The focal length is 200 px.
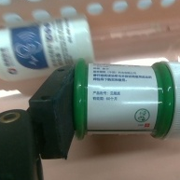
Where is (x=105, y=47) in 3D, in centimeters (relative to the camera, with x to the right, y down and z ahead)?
(1.1, -2.8, 13.3)

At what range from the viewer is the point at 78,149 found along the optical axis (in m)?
0.119

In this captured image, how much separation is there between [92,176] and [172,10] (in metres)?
0.114

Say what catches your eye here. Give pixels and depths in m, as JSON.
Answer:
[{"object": "white dropper bottle", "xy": [18, 50], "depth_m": 0.102}, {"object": "green bottle", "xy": [127, 100], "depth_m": 0.087}]

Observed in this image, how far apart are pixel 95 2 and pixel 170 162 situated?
0.102 metres

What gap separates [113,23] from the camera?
0.429 ft

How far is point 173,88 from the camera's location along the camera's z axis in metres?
0.086

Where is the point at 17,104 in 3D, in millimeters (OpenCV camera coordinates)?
(-42, 9, 127)

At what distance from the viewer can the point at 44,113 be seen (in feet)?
0.241

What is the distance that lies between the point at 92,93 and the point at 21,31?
4.9 centimetres

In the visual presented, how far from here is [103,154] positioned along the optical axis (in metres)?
0.117

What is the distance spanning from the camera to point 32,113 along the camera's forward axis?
7.5 cm

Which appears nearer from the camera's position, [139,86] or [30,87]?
[139,86]

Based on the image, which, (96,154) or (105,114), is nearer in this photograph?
(105,114)

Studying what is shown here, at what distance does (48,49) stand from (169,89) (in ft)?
0.200

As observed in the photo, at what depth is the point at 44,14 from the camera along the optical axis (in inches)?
4.57

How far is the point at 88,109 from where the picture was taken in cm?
8.7
